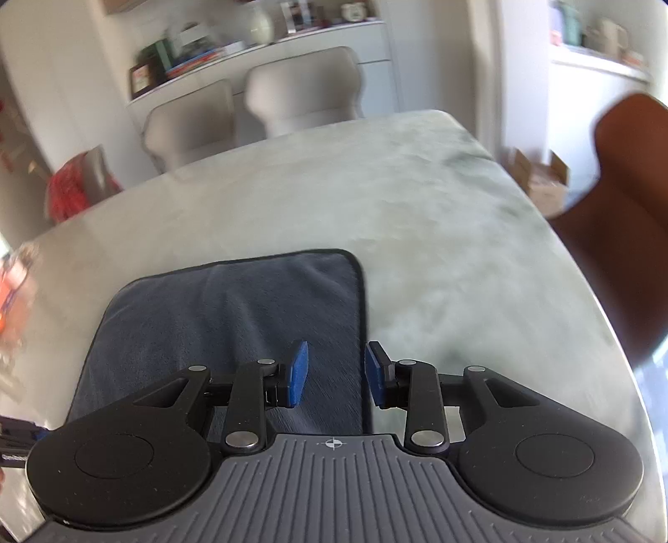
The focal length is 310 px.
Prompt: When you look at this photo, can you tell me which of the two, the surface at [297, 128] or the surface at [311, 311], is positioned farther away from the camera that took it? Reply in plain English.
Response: Checking the surface at [297, 128] against the surface at [311, 311], the farther from the camera turns out to be the surface at [297, 128].

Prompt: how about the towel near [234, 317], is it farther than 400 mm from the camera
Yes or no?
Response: no

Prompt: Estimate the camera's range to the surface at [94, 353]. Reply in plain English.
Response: The surface at [94, 353] sits 320 mm from the camera.

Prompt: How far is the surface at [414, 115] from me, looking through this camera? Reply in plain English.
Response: Relative to the camera, the surface at [414, 115] sits at a depth of 612 mm.

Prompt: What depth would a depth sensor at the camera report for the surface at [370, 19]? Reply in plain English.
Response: The surface at [370, 19] appears at a camera distance of 1025 mm.

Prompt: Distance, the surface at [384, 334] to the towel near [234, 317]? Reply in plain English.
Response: Between the surface at [384, 334] and the towel near [234, 317], the distance is 155 mm.

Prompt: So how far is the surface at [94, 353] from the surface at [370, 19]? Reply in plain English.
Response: A string stretched from the surface at [94, 353] to the surface at [370, 19] would measure 1468 mm.

